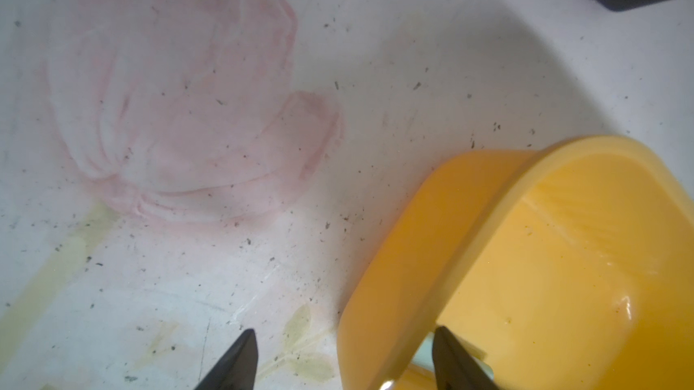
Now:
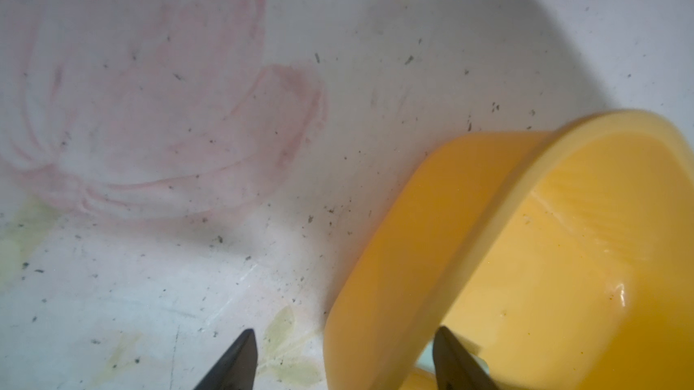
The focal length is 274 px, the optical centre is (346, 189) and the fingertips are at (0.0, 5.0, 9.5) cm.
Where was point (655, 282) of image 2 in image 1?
[660, 295]
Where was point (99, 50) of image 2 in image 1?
[159, 81]
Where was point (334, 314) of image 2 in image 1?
[346, 314]
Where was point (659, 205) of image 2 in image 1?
[651, 219]
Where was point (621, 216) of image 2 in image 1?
[618, 229]
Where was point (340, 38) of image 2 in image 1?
[356, 68]
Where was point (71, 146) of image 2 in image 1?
[132, 160]
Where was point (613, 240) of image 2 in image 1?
[615, 253]
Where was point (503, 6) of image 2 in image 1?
[502, 38]
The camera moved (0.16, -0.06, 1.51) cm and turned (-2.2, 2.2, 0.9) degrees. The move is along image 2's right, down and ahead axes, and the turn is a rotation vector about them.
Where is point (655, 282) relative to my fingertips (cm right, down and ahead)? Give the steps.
Same point in image 1: (660, 295)
Lens distortion: small
With the camera's turn undone = (660, 295) rotated by (2.2, -2.2, -0.9) degrees = (634, 274)
Shift in x = 634 − 655 = -21 px
Pixels from centre = 634 − 346 = 288 px
Depth = (focal length × move right − pixels from centre × move ahead) ÷ shift = (274 × 0.16 − 288 × 1.51) ÷ (-21) = (43.84 − 434.88) ÷ (-21) = -391.04 ÷ (-21) = 18.6 cm
Right of the camera ≈ 21.1 cm
Down from the camera ≈ 5.9 cm
Offset = (right, down, depth) − fingertips = (21.1, 5.9, 18.6) − (0.0, 5.0, 9.5) = (21.1, 0.9, 9.1) cm
Between the fingers? no
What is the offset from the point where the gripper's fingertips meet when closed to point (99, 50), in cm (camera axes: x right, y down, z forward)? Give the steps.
Same point in image 1: (159, 81)
Lens distortion: small
With the camera's turn undone = (159, 81) rotated by (2.2, -2.2, -0.9) degrees = (138, 69)
Shift in x = 138 − 99 = 39 px
Pixels from centre = 138 − 346 = -208 px
Depth = (focal length × move right − pixels from centre × move ahead) ÷ shift = (274 × 0.16 − (-208) × 1.51) ÷ 39 = (43.84 − (-314.08)) ÷ 39 = 357.92 ÷ 39 = 9.2 cm
Right of the camera ≈ -8.3 cm
Down from the camera ≈ -4.4 cm
Offset = (right, down, depth) − fingertips = (-8.3, -4.4, 9.2) − (0.0, 5.0, 9.5) = (-8.3, -9.4, -0.3) cm
Between the fingers? no
